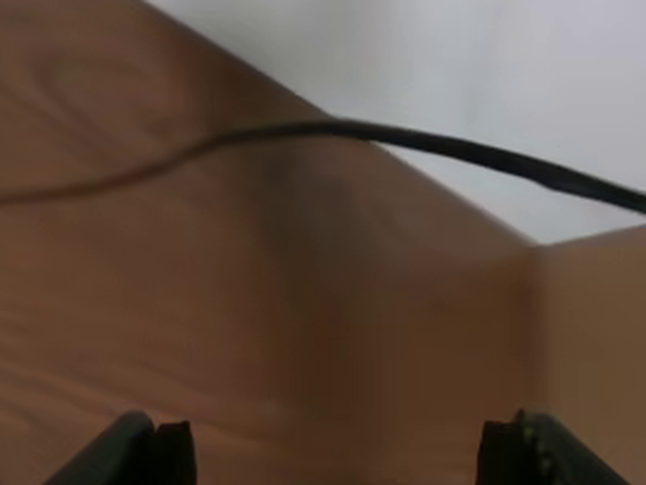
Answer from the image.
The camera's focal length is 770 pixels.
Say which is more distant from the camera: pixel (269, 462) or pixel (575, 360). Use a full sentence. Comparing how far pixel (269, 462) and pixel (575, 360) are from the camera, the farther is pixel (575, 360).
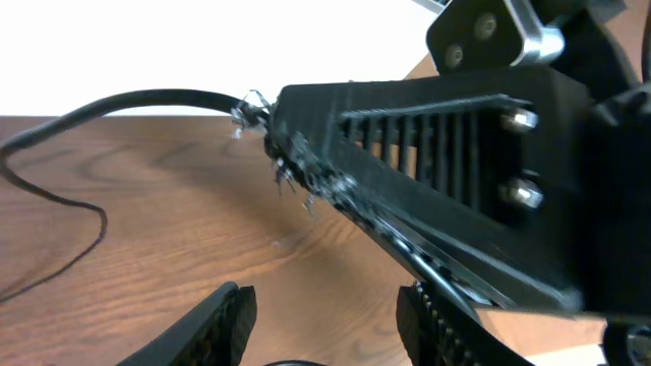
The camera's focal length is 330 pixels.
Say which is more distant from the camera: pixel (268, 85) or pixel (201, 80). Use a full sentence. Comparing how far pixel (268, 85) and pixel (201, 80) are from the camera, the farther is pixel (268, 85).
